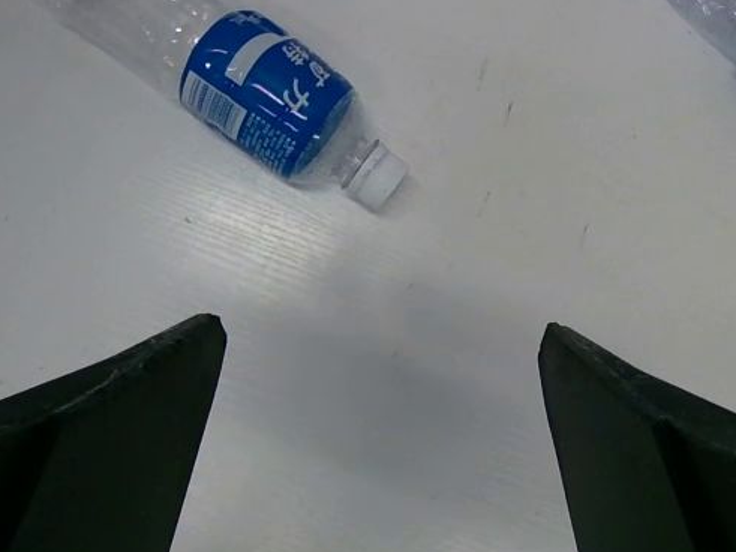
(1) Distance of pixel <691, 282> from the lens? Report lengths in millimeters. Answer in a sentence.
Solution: Pixel <691, 282> has a depth from the camera of 349 mm.
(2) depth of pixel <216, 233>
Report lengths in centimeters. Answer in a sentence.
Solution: Along the camera's viewing axis, pixel <216, 233> is 33.6 cm out.
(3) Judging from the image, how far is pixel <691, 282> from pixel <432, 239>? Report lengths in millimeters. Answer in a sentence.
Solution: The actual distance between pixel <691, 282> and pixel <432, 239> is close to 163 mm.
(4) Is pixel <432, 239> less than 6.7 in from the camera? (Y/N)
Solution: N.
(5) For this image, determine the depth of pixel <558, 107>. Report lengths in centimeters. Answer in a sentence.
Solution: The camera sees pixel <558, 107> at a depth of 34.4 cm.
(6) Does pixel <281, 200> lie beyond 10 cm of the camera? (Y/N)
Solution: Y.
